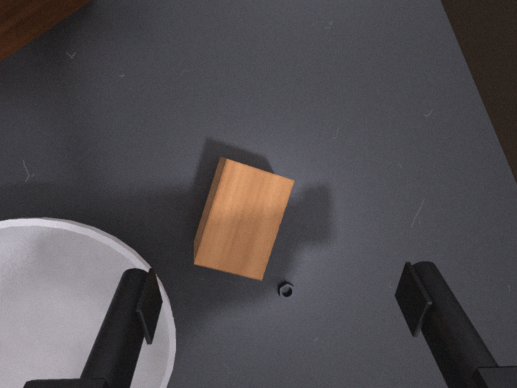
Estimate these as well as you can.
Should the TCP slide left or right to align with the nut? right
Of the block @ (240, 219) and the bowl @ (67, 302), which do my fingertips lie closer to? block
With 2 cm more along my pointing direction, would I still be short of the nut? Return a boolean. True
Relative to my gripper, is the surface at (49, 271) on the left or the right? left
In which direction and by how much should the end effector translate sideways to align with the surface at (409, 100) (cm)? 9.2 to the right
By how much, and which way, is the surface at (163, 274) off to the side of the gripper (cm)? 6.5 to the left
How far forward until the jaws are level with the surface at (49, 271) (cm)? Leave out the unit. 3.8
